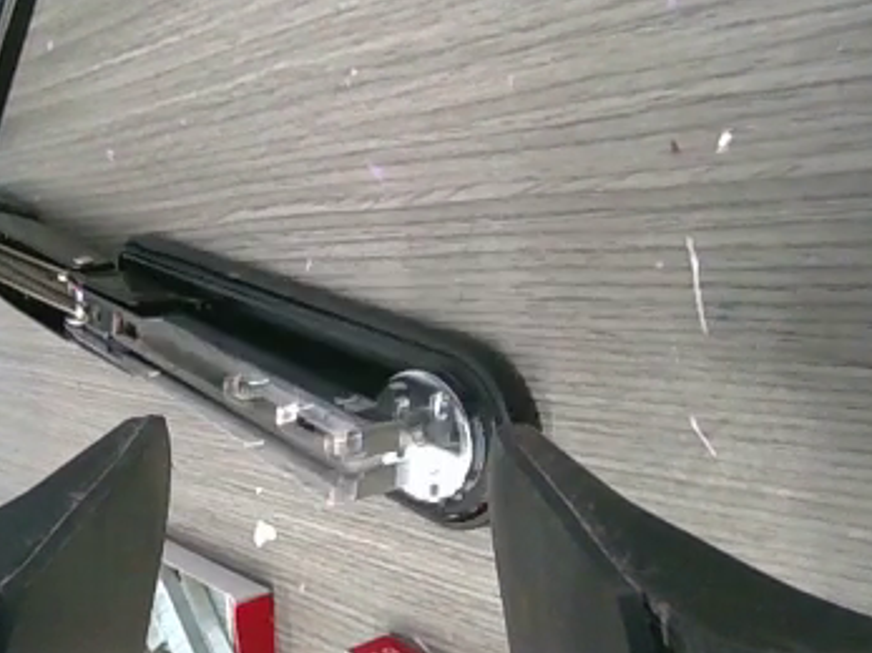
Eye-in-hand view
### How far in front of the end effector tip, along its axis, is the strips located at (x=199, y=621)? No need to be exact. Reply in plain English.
The forward offset of the strips located at (x=199, y=621) from the gripper's fingertips along the approach axis is 4 cm.

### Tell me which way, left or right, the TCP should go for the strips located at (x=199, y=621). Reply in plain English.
Measured against the claw, the strips located at (x=199, y=621) lies left.

